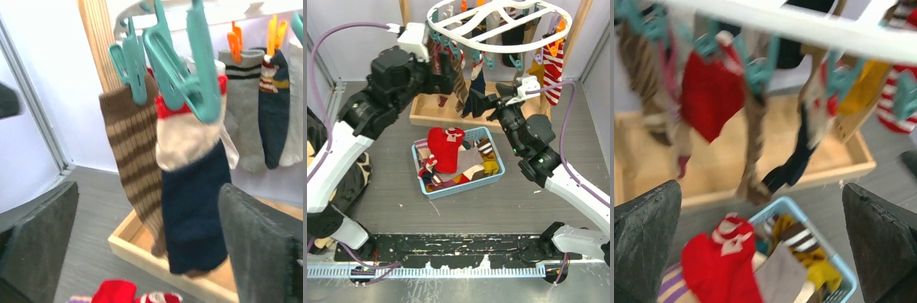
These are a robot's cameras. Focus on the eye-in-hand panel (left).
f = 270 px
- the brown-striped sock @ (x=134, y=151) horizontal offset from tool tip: left 1.3 centimeters
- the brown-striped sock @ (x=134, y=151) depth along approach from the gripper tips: 8.3 centimeters
